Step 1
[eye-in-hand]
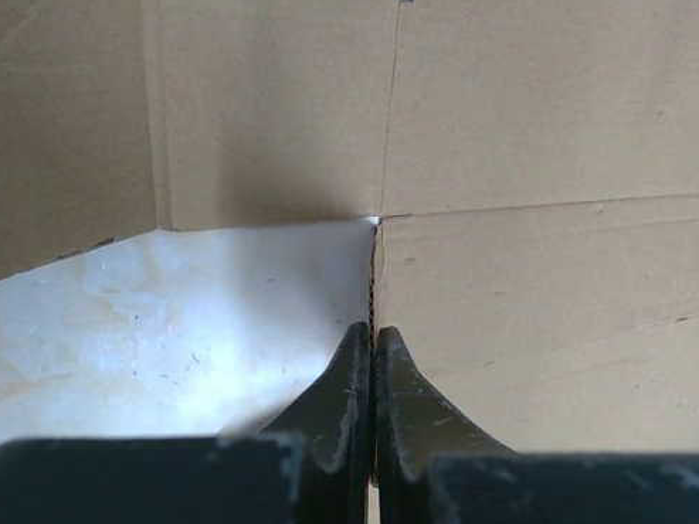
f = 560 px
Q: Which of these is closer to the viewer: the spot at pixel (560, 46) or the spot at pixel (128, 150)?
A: The spot at pixel (128, 150).
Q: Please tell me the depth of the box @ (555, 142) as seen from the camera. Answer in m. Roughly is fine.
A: 0.18 metres.
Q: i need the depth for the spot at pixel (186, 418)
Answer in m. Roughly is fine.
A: 0.17 metres.
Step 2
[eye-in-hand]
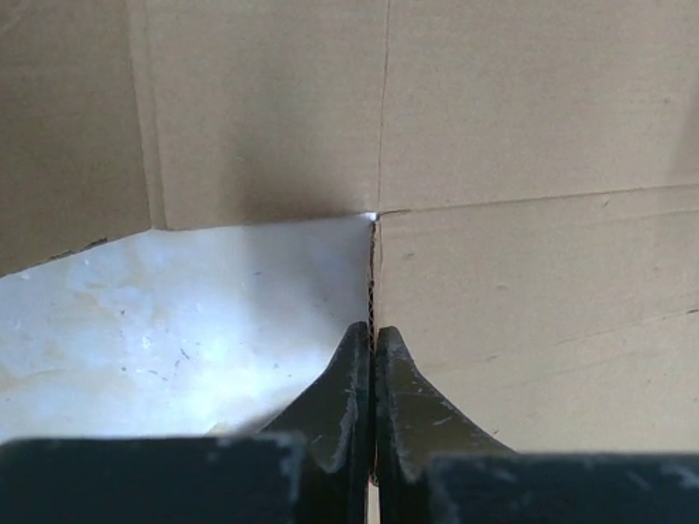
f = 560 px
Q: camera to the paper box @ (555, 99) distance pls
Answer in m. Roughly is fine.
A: 0.17 metres.
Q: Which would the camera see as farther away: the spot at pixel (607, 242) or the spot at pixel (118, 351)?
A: The spot at pixel (607, 242).
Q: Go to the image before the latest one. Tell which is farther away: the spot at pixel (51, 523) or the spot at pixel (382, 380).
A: The spot at pixel (382, 380).
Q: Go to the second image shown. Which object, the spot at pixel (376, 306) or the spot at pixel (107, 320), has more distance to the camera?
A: The spot at pixel (376, 306).
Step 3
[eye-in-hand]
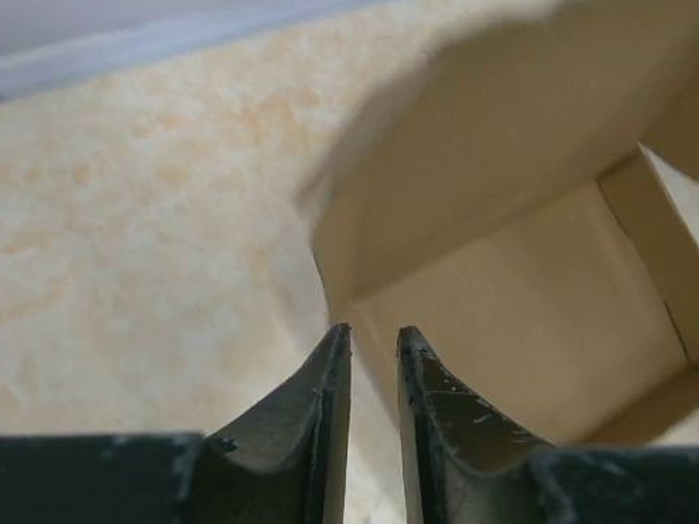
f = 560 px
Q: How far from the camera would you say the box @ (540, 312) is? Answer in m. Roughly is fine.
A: 0.44 metres.
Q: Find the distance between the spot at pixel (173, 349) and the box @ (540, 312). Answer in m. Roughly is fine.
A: 0.29 metres.
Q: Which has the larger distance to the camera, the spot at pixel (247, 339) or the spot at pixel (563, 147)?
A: The spot at pixel (247, 339).
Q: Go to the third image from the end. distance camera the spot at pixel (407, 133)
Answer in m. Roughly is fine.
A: 0.16 metres.
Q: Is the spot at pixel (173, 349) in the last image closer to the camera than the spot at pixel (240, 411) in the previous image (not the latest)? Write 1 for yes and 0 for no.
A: 0
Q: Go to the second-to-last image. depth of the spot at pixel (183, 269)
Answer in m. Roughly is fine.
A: 0.15 metres.
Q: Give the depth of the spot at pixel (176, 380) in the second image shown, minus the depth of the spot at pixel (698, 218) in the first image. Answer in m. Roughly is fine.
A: -0.06 metres.
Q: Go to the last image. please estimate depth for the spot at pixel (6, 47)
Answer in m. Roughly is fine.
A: 0.48 metres.
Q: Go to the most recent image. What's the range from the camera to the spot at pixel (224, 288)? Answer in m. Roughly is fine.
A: 0.44 metres.
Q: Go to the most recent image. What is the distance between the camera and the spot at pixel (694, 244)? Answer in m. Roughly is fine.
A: 0.41 metres.
